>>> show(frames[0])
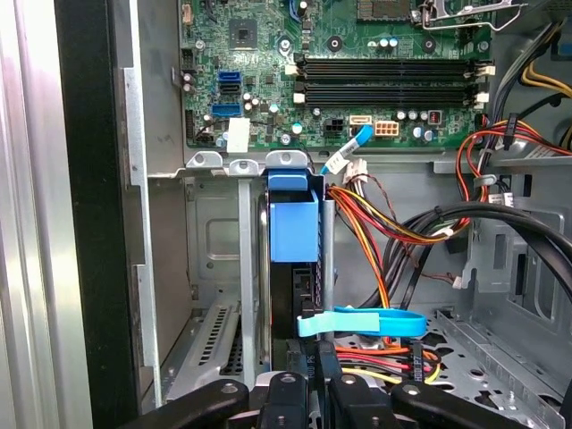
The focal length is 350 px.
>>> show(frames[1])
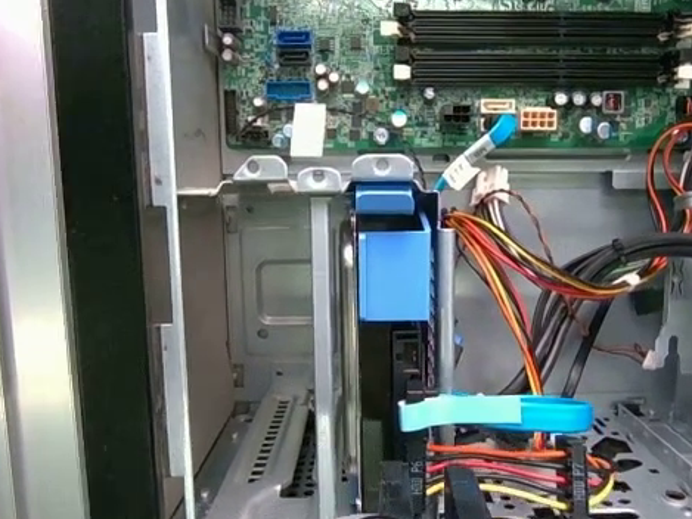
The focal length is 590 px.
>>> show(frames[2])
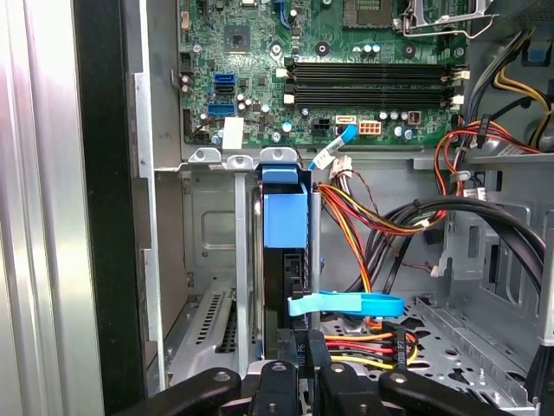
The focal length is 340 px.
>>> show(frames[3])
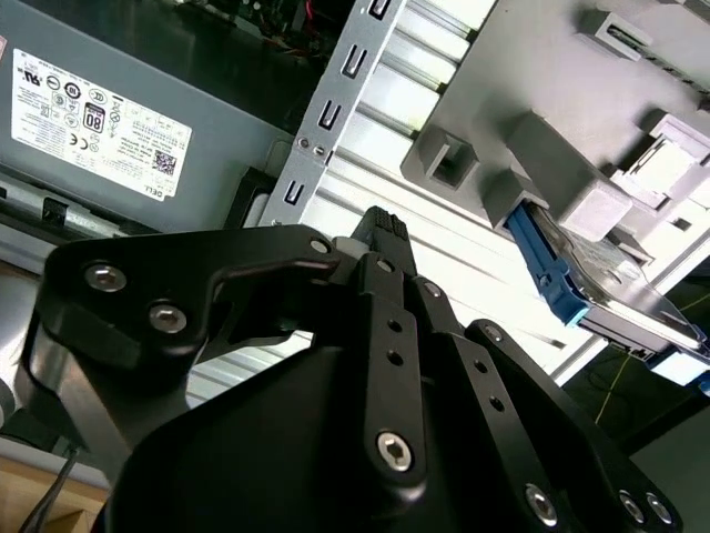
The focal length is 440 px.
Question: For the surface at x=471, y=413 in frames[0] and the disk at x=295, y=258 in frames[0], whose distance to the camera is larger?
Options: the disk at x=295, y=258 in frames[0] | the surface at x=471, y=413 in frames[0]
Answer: the disk at x=295, y=258 in frames[0]

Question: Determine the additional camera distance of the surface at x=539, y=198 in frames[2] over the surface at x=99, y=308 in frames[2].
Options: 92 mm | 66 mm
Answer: 66 mm

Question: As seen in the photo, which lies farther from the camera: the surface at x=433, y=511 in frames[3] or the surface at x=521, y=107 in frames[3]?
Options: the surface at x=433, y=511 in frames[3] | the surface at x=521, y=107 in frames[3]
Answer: the surface at x=521, y=107 in frames[3]

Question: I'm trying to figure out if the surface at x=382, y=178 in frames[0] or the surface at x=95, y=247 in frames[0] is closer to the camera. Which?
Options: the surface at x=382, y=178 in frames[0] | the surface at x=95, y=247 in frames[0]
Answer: the surface at x=95, y=247 in frames[0]

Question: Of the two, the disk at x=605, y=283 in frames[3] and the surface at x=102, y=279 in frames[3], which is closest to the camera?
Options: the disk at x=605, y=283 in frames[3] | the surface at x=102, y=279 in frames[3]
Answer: the surface at x=102, y=279 in frames[3]

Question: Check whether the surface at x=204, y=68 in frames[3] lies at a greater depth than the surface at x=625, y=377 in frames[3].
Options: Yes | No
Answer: No

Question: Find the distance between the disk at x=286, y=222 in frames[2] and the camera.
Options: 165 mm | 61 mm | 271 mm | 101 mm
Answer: 165 mm

